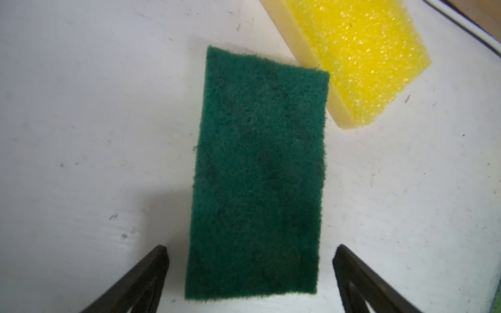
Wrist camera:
### Which side of the yellow sponge @ 353,38 do I put my fingers on to slide it farther from the gripper, right or left, in the camera view?
Left

### Someone meant to say 'the left one' of the yellow sponge @ 353,38 and the dark green sponge @ 260,172, as the camera sees them, but said 'the right one' by mistake. Which did they intend, the yellow sponge @ 353,38 or the dark green sponge @ 260,172?
The dark green sponge

### If the robot collected items in top-down order as shown in the photo, which of the yellow sponge @ 353,38 or the dark green sponge @ 260,172 would be collected earlier?
The yellow sponge

